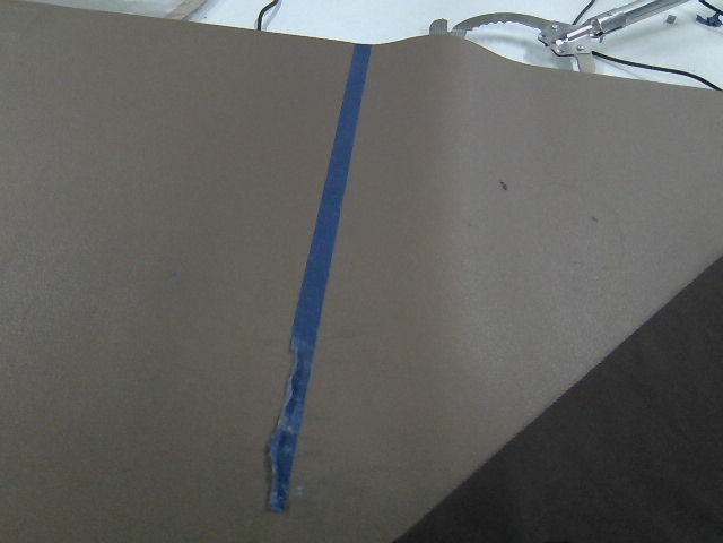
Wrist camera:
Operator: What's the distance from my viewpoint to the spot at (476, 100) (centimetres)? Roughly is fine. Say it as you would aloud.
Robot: twenty-nine centimetres
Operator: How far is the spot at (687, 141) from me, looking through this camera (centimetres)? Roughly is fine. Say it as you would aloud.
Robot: twenty-eight centimetres
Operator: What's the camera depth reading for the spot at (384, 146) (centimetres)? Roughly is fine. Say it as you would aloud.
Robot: twenty-six centimetres
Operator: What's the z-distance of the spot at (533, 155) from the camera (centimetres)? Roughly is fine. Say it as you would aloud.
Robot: twenty-seven centimetres
